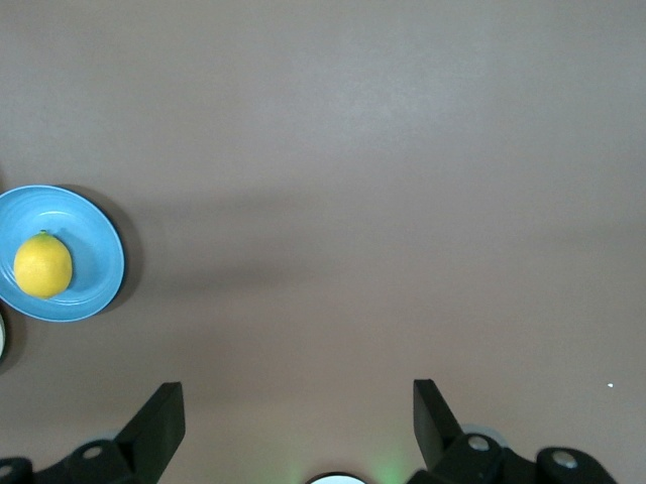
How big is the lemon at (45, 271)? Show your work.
Actual size ≈ 8.0 cm
Edge pixels: (27, 241), (59, 293)
Apparent size = √((59 − 27)² + (293 − 241)²) = 61 px
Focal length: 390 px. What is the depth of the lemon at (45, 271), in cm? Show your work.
Distance from the camera = focal length × actual size ÷ apparent size = 390 × 8.0 ÷ 61 = 51.1 cm
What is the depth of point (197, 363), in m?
0.614
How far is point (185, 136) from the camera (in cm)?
52.9
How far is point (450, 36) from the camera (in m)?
0.509
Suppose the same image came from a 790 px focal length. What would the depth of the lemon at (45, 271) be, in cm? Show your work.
Distance from the camera = focal length × actual size ÷ apparent size = 790 × 8.0 ÷ 61 = 103.6 cm
